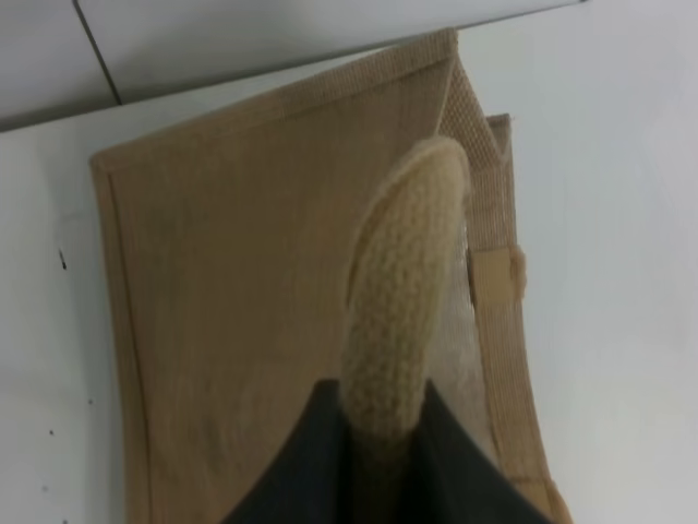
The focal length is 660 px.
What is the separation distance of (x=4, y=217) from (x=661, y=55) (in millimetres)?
399

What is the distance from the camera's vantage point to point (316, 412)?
10.5cm

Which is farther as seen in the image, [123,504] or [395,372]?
[123,504]

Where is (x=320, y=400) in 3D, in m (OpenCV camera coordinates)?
(-0.006, 0.022, 0.110)

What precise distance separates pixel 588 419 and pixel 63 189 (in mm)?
320

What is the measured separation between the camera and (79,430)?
1.169 feet

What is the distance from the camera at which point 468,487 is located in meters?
0.085

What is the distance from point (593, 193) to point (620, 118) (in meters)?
0.052

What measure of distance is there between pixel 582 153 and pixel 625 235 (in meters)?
0.054

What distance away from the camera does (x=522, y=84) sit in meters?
0.394

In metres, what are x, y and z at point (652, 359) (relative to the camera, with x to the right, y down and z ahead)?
(0.166, 0.052, 0.372)

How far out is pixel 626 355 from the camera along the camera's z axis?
37.1cm

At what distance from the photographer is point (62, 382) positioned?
361 mm

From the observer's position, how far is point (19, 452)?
35.1 cm

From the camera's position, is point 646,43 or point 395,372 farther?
point 646,43

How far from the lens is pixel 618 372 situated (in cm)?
36.8

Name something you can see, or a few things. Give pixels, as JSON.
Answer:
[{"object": "bag", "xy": [230, 317]}, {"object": "handle", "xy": [402, 307]}]
